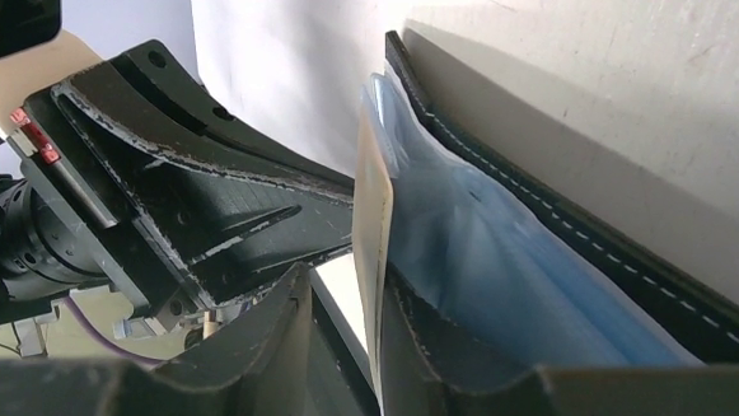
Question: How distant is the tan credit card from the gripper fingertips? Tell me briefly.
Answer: Looks like 1.3 inches.

